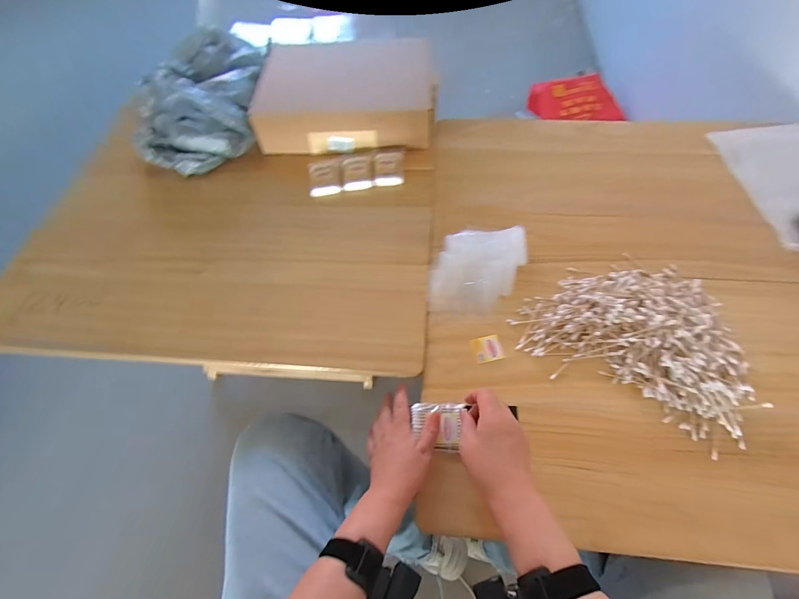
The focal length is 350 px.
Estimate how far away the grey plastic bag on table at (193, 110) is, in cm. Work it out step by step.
Opposite edges: (200, 26), (200, 175)
Real size ≈ 32.4 cm
Size in the image = 175 − 26 = 149 px
Depth = focal length × real size / size in the image = 350 × 32.4 / 149 = 76.1 cm
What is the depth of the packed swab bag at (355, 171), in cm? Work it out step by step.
Opposite edges: (357, 156), (357, 190)
Real size ≈ 7.0 cm
Size in the image = 190 − 156 = 34 px
Depth = focal length × real size / size in the image = 350 × 7.0 / 34 = 72.1 cm
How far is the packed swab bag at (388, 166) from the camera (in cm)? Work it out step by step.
Opposite edges: (388, 150), (388, 186)
Real size ≈ 7.2 cm
Size in the image = 186 − 150 = 36 px
Depth = focal length × real size / size in the image = 350 × 7.2 / 36 = 70.0 cm
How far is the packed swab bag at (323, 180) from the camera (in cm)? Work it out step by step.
Opposite edges: (325, 159), (325, 196)
Real size ≈ 7.3 cm
Size in the image = 196 − 159 = 37 px
Depth = focal length × real size / size in the image = 350 × 7.3 / 37 = 69.1 cm
